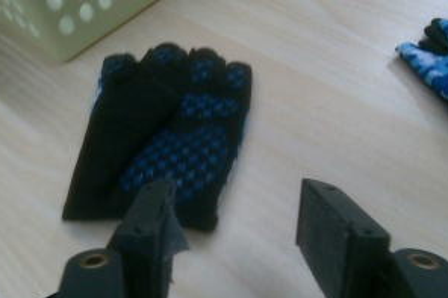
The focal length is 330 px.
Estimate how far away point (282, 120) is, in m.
0.176
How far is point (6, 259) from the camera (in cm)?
14.9
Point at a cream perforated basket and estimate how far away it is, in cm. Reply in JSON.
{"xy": [61, 24], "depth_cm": 19.2}
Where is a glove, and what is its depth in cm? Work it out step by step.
Pixel: (183, 150)
Edge pixels: (91, 121), (234, 160)
Span in pixels = sqrt((234 - 91)^2 + (160 - 121)^2) = 148 px
True span ≈ 7.6 cm
Depth = focal length * true span / span in pixels = 330 * 7.6 / 148 = 16.9 cm
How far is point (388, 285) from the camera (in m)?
0.068
